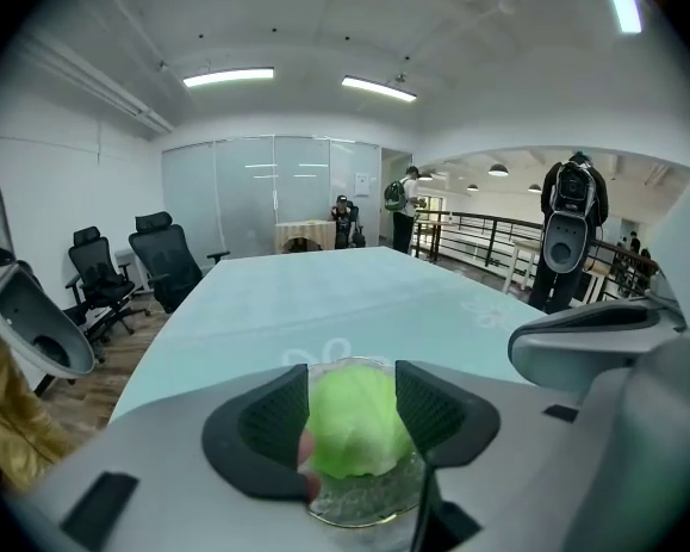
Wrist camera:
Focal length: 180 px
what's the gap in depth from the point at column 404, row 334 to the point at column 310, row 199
293.4 cm.
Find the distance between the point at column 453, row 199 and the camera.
370.9 cm.
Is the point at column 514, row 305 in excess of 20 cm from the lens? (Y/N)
Y.
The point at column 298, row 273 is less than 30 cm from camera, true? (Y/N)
N.
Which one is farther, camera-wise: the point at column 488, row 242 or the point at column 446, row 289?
The point at column 488, row 242.
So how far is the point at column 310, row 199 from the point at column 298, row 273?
307.0 cm.
